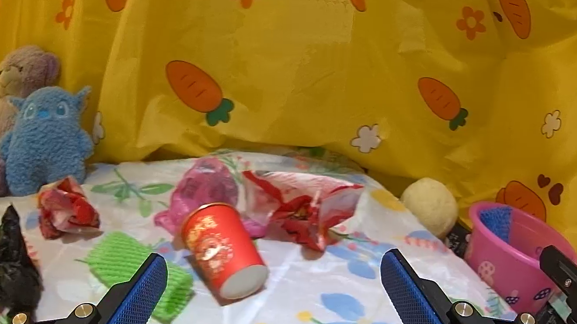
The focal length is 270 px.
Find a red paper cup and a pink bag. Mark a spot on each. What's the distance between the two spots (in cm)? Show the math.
Red paper cup: at (223, 251), depth ≈ 22.5 cm
Pink bag: at (203, 190), depth ≈ 29.3 cm
Difference across the image ≈ 6.2 cm
Depth difference = 29.3 − 22.5 = 6.8 cm
Distance = √(difference across the image² + depth difference²) = √(6.2² + 6.8²) = 9.2 cm
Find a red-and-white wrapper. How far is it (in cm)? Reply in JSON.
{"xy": [300, 205], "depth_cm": 31.3}
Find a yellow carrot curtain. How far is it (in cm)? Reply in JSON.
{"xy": [300, 56], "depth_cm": 41.2}
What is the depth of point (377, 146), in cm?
49.4
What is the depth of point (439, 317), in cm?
6.3
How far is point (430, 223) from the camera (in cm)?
46.4
